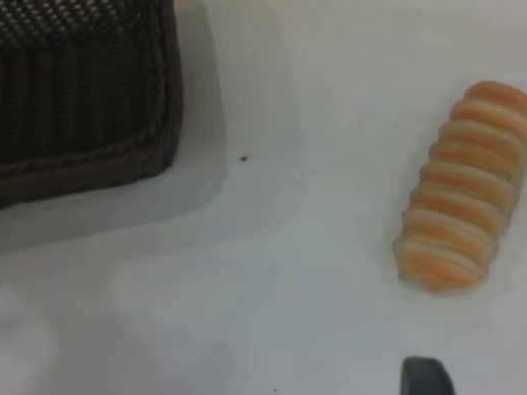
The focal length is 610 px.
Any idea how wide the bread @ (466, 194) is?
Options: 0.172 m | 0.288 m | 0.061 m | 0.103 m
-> 0.061 m
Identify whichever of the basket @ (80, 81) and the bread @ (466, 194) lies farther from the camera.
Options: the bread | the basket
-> the basket
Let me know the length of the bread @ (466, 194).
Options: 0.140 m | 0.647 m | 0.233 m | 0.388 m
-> 0.140 m
